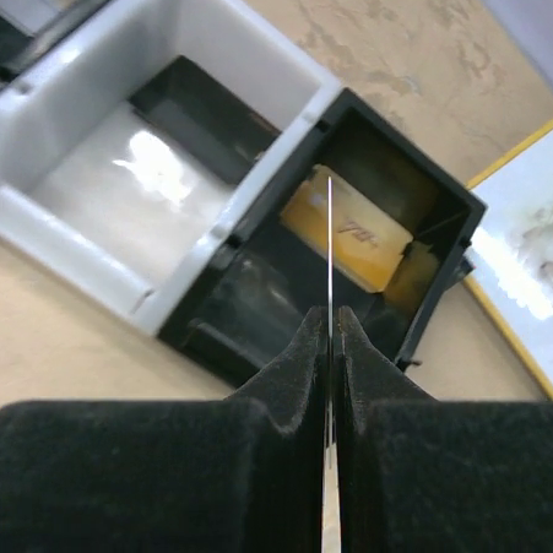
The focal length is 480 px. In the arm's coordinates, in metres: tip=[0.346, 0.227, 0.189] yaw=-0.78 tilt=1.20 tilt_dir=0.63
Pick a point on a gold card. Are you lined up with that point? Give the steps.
Gold card: pixel (370, 240)
Where the gripper would land if lowered vertically: (245, 354)
Offset right in the picture ≈ 0.095 m
Offset up in the picture ≈ 0.089 m
Picture right, in the arm's axes = (cos(yaw), sin(yaw)) = (cos(-0.78), sin(-0.78)) = (0.711, -0.703)
Picture up, in the arm's axes = (-sin(yaw), cos(yaw)) = (0.703, 0.711)
Move = offset right * picture right + offset up * picture up = 0.095 * (0.711, -0.703) + 0.089 * (0.703, 0.711) = (0.130, -0.004) m
Goal = tip + move = (0.346, 0.227) + (0.130, -0.004) = (0.476, 0.223) m
Distance to move = sqrt(0.130^2 + (-0.004)^2) = 0.130 m
Lined up (within 0.02 m)? 0.130 >= 0.02, so no
